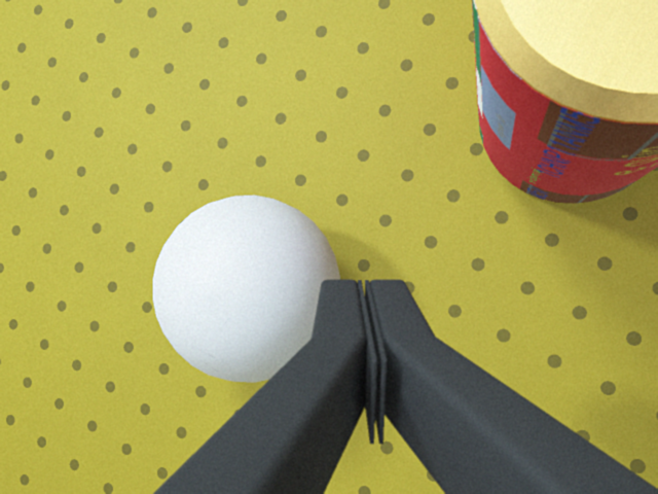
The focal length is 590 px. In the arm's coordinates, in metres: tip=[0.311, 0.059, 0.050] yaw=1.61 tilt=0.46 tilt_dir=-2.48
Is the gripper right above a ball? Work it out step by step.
Ball: at (242, 286)
Spot straight below the gripper: (414, 299)
Gap right in the picture ≈ -0.045 m
Gap up in the picture ≈ 0.006 m
Picture right, in the arm's axes = (cos(yaw), sin(yaw)) = (cos(1.61), sin(1.61)) = (-0.039, 0.999)
Picture up, in the arm's axes = (-sin(yaw), cos(yaw)) = (-0.999, -0.039)
Move = gap right * picture right + gap up * picture up = -0.045 * (-0.039, 0.999) + 0.006 * (-0.999, -0.039) = (-0.004, -0.045) m
Target = tip + move = (0.311, 0.059) + (-0.004, -0.045) = (0.307, 0.014) m
Length of the move = sqrt((-0.004)^2 + (-0.045)^2) = 0.045 m
Lined up (within 0.02 m)? 0.045 >= 0.02, so no
